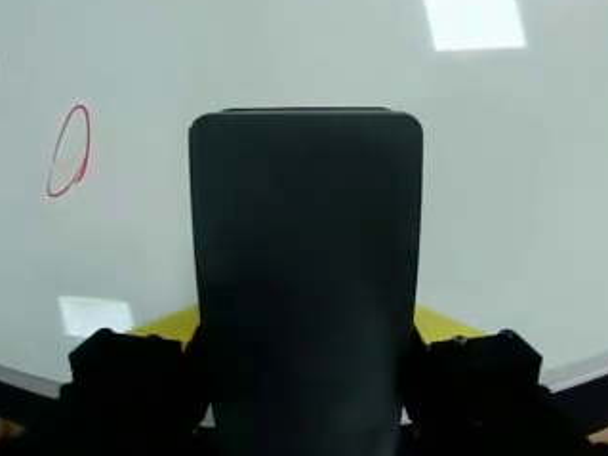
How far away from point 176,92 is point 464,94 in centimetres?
15.1

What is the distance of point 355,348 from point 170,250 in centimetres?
14.9

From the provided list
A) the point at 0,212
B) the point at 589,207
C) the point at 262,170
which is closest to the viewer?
the point at 262,170

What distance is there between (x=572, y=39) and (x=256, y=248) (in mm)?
211

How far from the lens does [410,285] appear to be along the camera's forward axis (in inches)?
3.33

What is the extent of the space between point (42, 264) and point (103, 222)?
63 mm

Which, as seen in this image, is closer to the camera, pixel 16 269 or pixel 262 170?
pixel 262 170

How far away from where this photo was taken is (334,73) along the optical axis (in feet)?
0.62

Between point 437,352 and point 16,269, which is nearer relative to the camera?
point 437,352

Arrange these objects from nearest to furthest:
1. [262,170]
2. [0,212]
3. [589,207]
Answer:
[262,170], [589,207], [0,212]

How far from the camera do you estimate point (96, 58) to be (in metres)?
0.20

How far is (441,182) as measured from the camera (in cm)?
18.8

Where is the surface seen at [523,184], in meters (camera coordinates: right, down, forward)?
(0.112, -0.019, 0.183)

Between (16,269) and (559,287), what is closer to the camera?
(559,287)

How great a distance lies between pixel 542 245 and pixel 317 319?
15.8cm

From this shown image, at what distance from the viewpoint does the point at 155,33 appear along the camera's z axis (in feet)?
0.65

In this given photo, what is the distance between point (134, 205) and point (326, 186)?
0.16 m

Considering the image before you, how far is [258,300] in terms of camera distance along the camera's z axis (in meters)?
0.08

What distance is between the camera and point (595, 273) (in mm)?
183

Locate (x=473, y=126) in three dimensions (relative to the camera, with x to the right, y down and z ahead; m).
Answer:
(0.085, -0.048, 0.183)

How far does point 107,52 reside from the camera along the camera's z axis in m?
0.20

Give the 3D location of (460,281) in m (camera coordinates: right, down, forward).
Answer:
(0.079, 0.029, 0.193)

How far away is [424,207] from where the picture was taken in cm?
19.1
